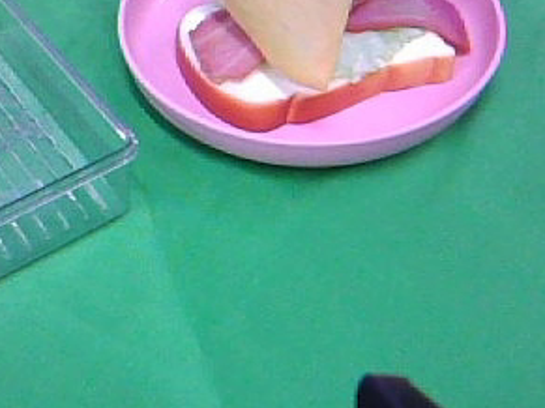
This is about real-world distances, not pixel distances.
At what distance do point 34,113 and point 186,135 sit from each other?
0.087 m

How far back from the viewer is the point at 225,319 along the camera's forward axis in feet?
1.391

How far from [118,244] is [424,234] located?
0.148m

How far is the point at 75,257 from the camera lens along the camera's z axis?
442 mm

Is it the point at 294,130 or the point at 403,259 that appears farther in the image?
the point at 294,130

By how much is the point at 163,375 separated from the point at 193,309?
1.45 inches

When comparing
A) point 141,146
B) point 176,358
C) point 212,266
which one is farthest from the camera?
point 141,146

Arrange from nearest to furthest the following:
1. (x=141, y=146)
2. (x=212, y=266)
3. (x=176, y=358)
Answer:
1. (x=176, y=358)
2. (x=212, y=266)
3. (x=141, y=146)

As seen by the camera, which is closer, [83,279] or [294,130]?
[83,279]

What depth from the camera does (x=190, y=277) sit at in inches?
17.22

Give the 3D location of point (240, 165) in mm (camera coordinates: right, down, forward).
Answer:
(-17, -20, 486)

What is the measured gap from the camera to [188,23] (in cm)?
52.4

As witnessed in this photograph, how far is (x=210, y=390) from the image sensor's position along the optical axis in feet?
1.311

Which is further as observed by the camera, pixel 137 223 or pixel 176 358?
pixel 137 223

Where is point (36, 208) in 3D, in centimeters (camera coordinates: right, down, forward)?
(-10.6, 0.2, 40.8)

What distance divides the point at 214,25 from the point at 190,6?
47 millimetres

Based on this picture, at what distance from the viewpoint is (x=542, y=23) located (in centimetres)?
57.0

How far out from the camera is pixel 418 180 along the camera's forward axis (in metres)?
0.485

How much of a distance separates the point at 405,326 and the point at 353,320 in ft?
0.075

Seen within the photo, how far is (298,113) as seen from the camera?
49.8 centimetres

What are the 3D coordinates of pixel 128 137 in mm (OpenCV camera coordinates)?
(-67, -31, 428)

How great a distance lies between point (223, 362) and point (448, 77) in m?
0.216

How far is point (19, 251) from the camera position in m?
0.429
